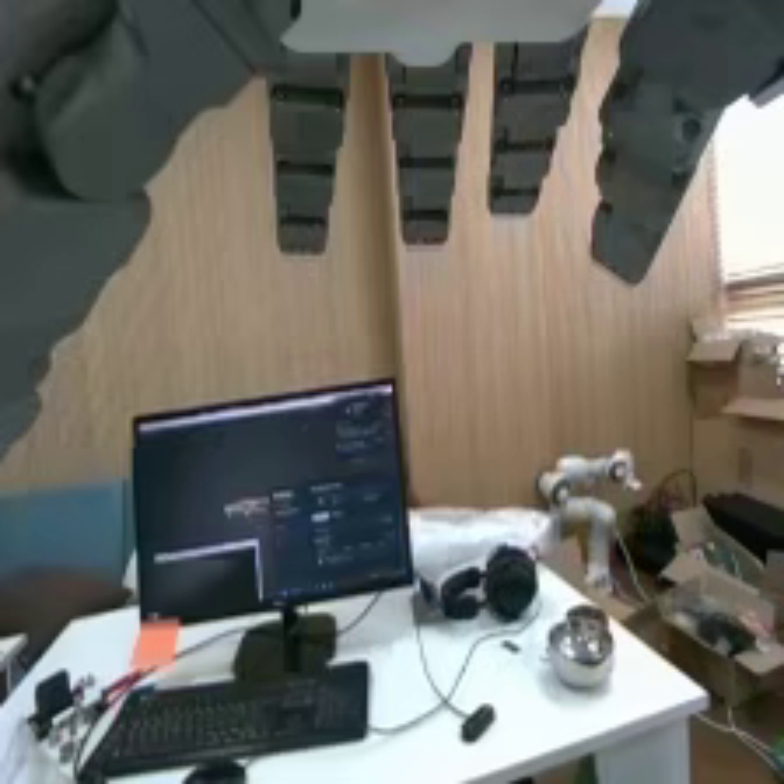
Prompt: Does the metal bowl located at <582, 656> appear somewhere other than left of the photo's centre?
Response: yes

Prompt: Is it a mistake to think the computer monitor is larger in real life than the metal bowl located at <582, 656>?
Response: no

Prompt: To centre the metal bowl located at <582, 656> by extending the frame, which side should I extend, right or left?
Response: right

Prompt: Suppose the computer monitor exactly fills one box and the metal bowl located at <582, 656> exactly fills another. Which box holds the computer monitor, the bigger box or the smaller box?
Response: the bigger box

